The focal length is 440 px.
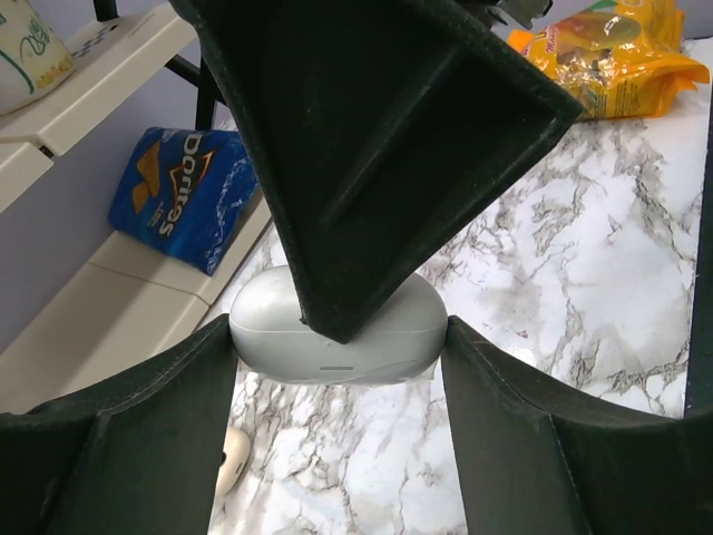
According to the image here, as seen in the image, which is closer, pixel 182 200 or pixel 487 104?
pixel 487 104

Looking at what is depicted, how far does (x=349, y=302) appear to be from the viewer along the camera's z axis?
4.36 inches

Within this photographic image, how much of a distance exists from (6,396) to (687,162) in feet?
2.43

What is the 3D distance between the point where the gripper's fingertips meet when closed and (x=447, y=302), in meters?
0.26

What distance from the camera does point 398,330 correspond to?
126mm

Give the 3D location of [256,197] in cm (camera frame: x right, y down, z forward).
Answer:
(-12.5, -9.1, 53.0)

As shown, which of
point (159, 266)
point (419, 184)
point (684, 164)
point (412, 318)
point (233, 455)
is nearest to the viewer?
point (419, 184)

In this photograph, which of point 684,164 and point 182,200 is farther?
point 182,200

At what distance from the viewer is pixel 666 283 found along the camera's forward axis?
1.091 ft

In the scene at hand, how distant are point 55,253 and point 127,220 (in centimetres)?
10.1

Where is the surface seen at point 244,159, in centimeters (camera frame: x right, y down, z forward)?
(-13.2, -13.0, 50.1)

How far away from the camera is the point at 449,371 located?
134 millimetres

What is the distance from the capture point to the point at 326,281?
0.351ft

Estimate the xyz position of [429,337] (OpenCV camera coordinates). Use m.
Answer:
(0.020, 0.019, 0.128)

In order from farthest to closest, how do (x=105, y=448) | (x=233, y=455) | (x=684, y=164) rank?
(x=684, y=164) → (x=233, y=455) → (x=105, y=448)

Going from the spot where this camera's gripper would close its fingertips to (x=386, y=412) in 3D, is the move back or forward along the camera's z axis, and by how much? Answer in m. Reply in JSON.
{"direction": "forward", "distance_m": 0.198}

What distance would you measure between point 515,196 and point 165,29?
1.206ft

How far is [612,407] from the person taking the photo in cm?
7.8

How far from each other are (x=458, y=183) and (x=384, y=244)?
22 millimetres

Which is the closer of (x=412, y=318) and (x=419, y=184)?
(x=419, y=184)

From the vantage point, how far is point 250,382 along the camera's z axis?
41.2cm

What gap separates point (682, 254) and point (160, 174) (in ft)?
1.91

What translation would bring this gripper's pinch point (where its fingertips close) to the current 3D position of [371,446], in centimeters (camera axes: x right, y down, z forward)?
(1.6, 11.5, 18.5)

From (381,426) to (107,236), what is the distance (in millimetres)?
513

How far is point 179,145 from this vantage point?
55.1cm

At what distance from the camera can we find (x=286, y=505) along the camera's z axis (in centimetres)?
32.9

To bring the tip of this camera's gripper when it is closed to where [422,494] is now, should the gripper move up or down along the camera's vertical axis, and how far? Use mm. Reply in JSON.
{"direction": "down", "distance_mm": 135}
